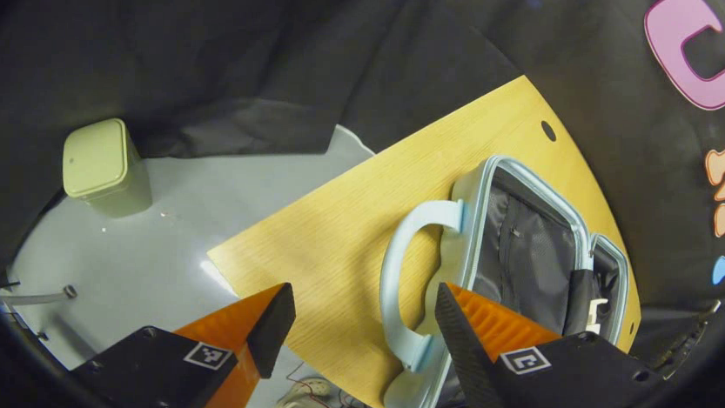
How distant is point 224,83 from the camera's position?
58.0 cm

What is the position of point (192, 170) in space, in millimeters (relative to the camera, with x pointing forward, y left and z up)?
(787, 558, 109)

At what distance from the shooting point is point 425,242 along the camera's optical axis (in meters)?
0.244

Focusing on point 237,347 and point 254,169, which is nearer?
point 237,347

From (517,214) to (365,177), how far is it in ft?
0.553

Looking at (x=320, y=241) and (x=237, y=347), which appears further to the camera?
(x=320, y=241)

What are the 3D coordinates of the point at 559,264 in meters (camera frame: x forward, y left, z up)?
(0.267, -0.233, -0.090)

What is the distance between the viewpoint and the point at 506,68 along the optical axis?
54.9 cm

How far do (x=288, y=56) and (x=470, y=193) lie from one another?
0.625 m

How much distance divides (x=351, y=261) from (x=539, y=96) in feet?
2.114

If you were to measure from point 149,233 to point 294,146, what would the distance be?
1.982ft

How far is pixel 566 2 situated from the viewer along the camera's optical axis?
0.317 metres

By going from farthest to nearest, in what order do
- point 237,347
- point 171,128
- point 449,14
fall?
point 171,128, point 449,14, point 237,347

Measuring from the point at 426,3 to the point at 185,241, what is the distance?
102.1cm

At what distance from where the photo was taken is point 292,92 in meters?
0.740

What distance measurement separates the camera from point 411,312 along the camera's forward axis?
218 mm

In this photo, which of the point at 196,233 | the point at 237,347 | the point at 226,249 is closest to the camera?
the point at 237,347

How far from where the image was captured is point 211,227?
2.549 feet

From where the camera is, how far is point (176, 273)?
2.255 ft

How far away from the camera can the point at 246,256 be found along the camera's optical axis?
0.189 metres

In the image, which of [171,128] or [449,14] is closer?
[449,14]

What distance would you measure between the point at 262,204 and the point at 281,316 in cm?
80.1

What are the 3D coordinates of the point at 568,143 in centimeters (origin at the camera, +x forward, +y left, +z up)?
(53.2, -50.7, 15.6)
